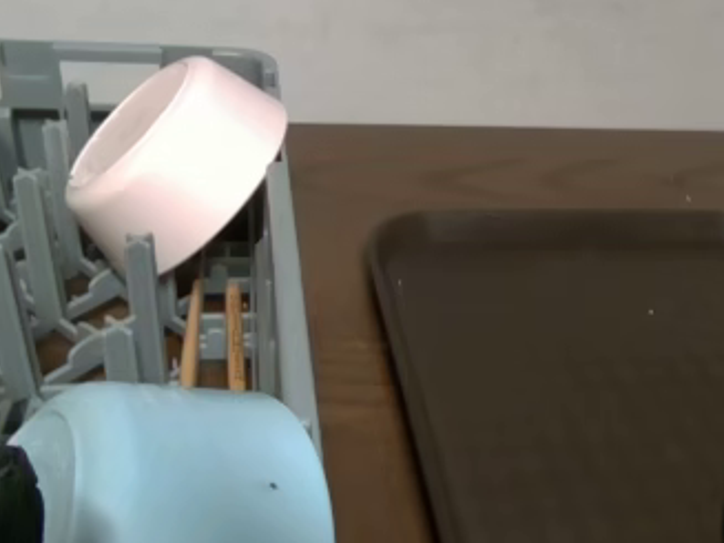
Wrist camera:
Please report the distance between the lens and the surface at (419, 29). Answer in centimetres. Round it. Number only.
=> 58
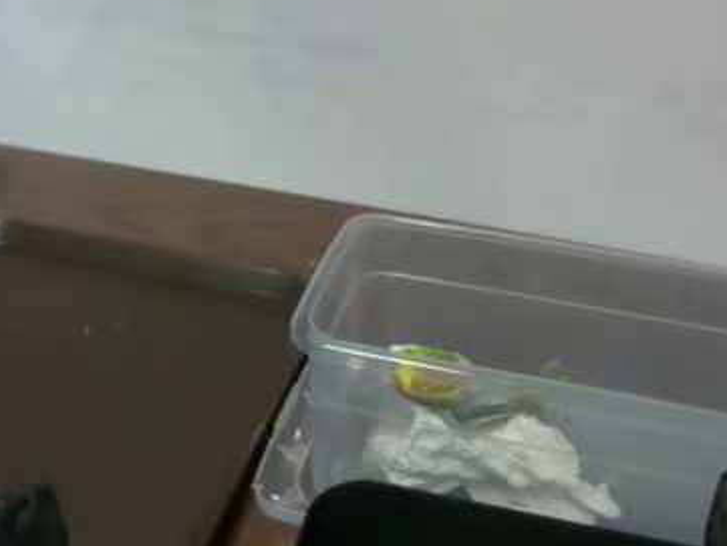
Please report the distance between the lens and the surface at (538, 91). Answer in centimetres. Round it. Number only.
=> 54
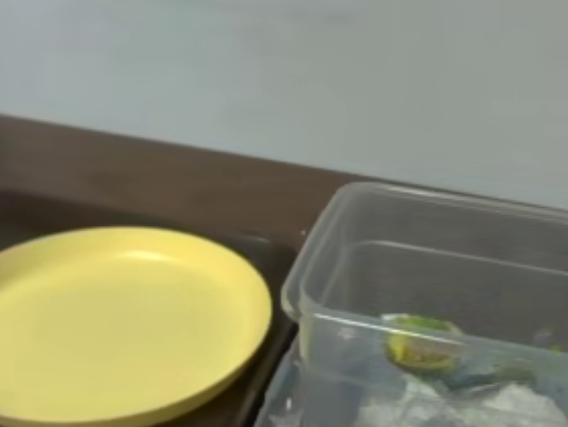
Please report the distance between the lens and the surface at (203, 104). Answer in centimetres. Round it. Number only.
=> 64
